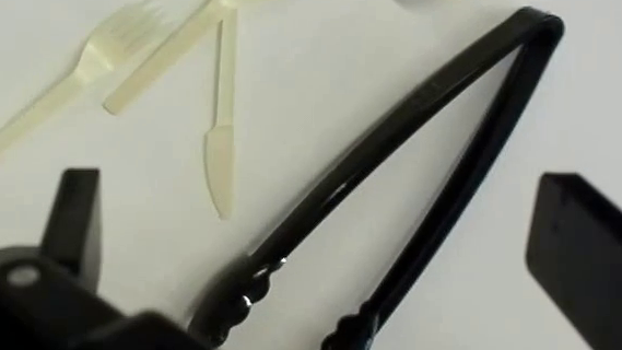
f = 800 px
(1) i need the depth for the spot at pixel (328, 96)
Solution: 0.495 m
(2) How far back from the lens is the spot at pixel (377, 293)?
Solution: 0.559 m
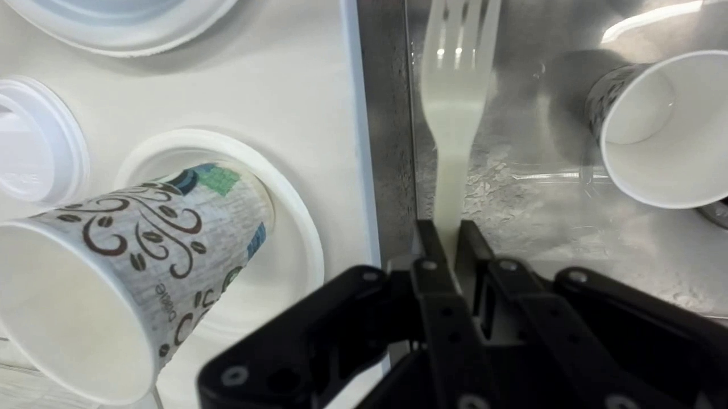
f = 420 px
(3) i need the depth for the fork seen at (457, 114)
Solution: 0.158 m
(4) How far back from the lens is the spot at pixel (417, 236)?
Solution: 0.154 m
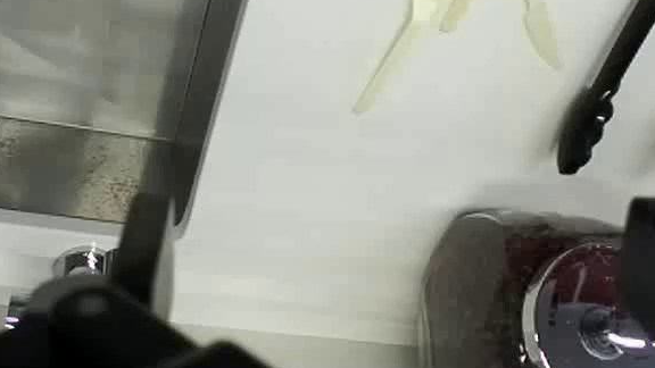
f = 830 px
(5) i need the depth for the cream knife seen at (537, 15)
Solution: 0.645 m
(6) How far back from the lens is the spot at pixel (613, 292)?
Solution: 0.648 m
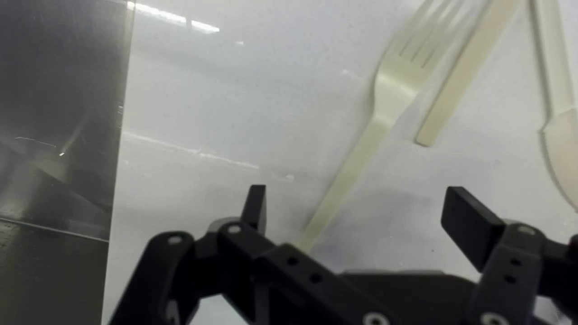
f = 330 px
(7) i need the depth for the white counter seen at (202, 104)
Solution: 0.165 m
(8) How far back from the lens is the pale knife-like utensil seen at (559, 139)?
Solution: 0.173 m
